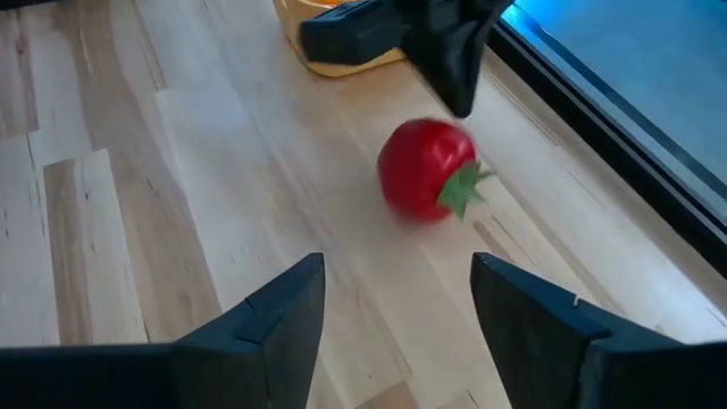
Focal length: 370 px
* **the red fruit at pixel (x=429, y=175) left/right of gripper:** right
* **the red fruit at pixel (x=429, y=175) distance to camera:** 0.22 metres
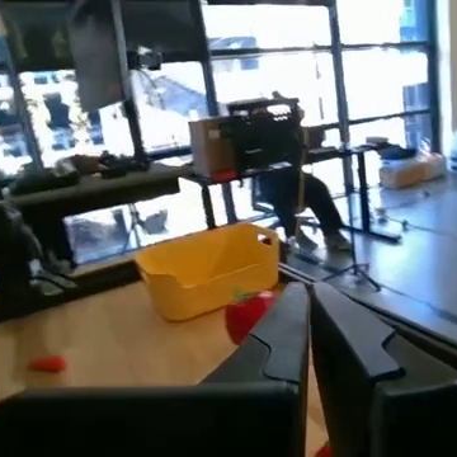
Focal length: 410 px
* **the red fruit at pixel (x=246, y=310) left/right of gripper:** left
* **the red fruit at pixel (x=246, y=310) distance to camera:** 0.45 metres
